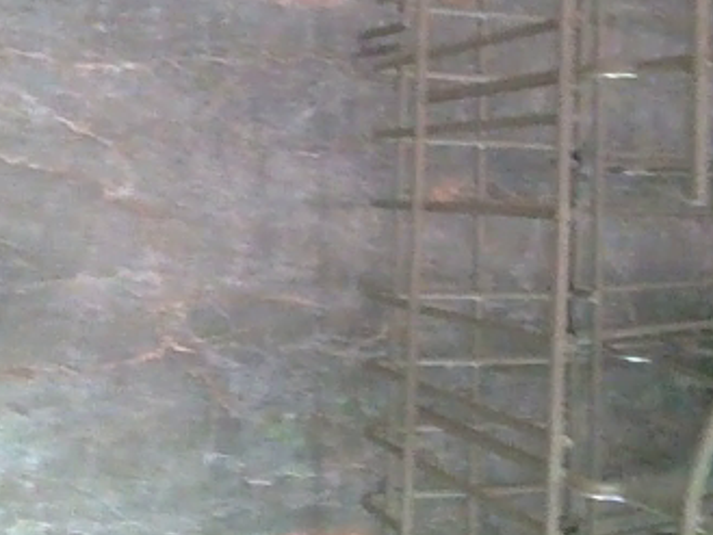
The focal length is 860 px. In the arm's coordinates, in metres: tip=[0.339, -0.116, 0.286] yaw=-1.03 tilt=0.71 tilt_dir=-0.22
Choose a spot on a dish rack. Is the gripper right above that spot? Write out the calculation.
Dish rack: pixel (623, 141)
Going straight down, the gripper lands at: (16, 291)
Error right in the image ≈ 0.322 m
Error up in the image ≈ 0.064 m
Image right, in the arm's axes = (cos(yaw), sin(yaw)) = (cos(-1.03), sin(-1.03)) = (0.515, -0.857)
Image up, in the arm's axes = (-sin(yaw), cos(yaw)) = (0.857, 0.515)
Move = error right * image right + error up * image up = 0.322 * (0.515, -0.857) + 0.064 * (0.857, 0.515) = (0.221, -0.243) m
New position = tip + move = (0.339, -0.116) + (0.221, -0.243) = (0.560, -0.359) m
Length of the move = sqrt(0.221^2 + (-0.243)^2) = 0.328 m
Lined up (within 0.02 m)? 0.328 >= 0.02, so no
